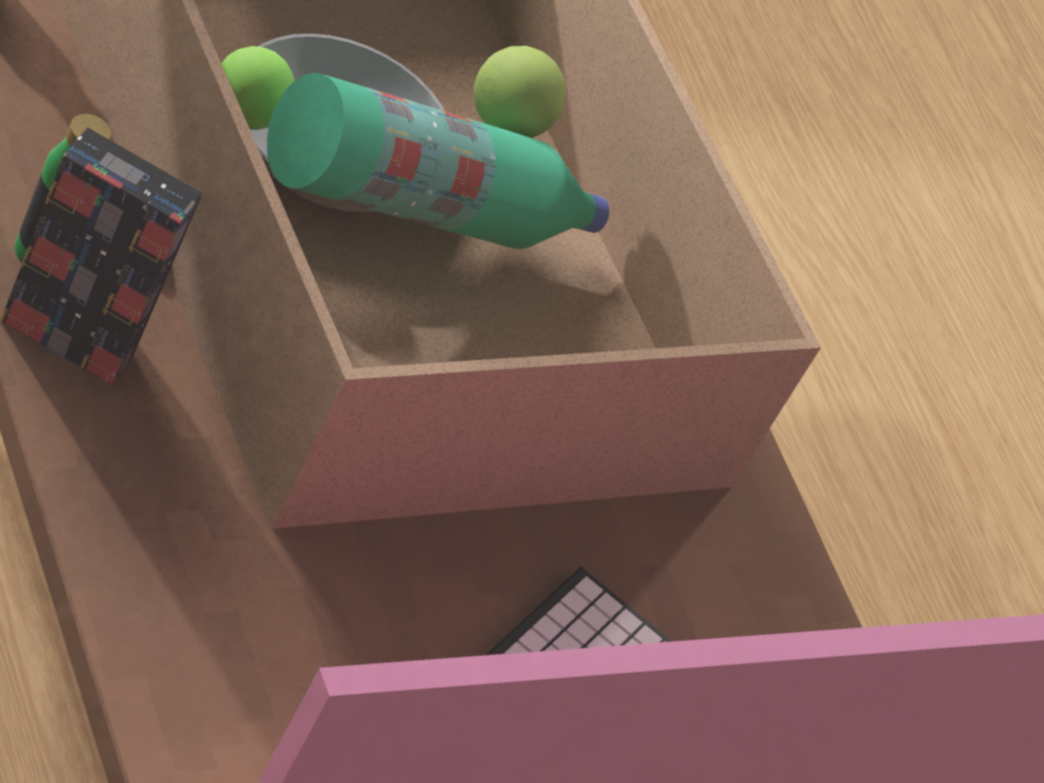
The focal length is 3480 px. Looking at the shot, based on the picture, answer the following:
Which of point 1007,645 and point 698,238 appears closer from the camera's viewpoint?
point 1007,645

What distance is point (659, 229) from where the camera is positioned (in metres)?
2.78

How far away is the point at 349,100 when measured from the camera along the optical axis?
2.58 metres

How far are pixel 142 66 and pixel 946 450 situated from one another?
1.46 m

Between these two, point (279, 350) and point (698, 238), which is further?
point (698, 238)

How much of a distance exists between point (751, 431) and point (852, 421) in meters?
1.20

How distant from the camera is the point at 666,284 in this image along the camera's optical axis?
277.1 cm

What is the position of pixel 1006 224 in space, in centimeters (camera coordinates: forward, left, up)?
(417.9, -58.1, 20.1)

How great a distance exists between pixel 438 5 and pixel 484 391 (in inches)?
23.22

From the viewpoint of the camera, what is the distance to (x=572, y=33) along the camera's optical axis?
9.427 ft

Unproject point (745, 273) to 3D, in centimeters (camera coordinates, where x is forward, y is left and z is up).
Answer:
(267.3, -17.1, 9.0)

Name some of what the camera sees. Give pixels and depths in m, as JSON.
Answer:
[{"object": "bottle", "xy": [424, 164], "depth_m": 2.625}]

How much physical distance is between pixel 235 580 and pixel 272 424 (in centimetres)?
11.8

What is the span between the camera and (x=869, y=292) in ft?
13.14

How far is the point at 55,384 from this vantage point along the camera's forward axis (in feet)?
8.33

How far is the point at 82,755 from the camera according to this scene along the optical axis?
318.7cm

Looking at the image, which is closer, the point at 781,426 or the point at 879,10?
the point at 781,426

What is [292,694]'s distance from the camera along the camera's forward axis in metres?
2.43
